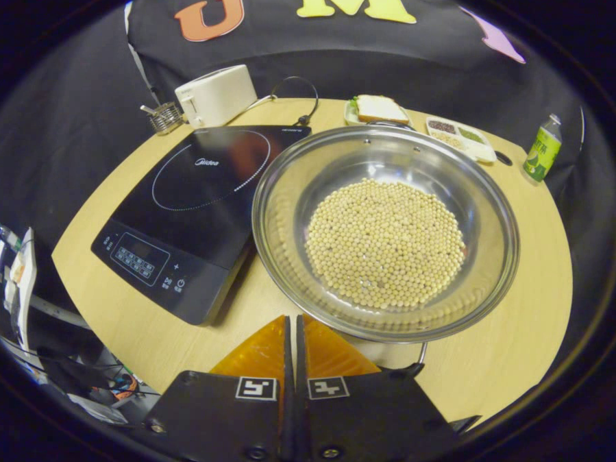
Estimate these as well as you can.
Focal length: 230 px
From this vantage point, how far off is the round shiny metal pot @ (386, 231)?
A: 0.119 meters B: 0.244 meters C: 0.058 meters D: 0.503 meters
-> B: 0.244 meters
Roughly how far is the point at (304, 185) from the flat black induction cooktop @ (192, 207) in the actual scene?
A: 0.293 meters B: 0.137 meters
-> B: 0.137 meters
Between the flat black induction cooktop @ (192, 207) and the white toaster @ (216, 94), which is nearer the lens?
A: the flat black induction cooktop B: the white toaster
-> A: the flat black induction cooktop
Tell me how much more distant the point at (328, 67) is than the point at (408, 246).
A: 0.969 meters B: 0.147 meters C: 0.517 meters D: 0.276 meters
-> D: 0.276 meters
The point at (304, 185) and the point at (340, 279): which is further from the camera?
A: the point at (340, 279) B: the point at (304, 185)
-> B: the point at (304, 185)
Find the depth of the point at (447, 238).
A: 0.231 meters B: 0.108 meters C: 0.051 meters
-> A: 0.231 meters
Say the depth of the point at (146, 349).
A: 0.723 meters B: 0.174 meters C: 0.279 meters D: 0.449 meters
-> B: 0.174 meters
